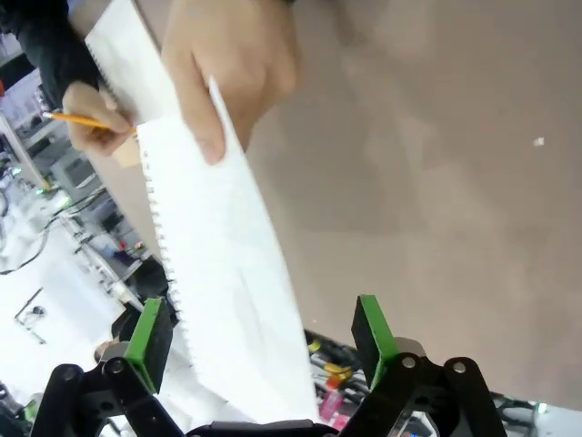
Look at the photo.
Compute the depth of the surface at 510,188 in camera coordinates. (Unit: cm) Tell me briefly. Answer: Approximately 18.7 cm.
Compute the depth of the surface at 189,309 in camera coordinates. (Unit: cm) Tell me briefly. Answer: Approximately 22.6 cm.
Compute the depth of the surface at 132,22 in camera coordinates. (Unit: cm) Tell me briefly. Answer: Approximately 26.9 cm.
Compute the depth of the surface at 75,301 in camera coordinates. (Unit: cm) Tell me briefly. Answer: Approximately 202.0 cm.
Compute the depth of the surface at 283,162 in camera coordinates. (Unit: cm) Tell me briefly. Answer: Approximately 30.1 cm.
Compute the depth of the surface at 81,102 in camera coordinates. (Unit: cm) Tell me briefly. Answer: Approximately 32.3 cm.
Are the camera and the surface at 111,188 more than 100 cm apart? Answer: No.
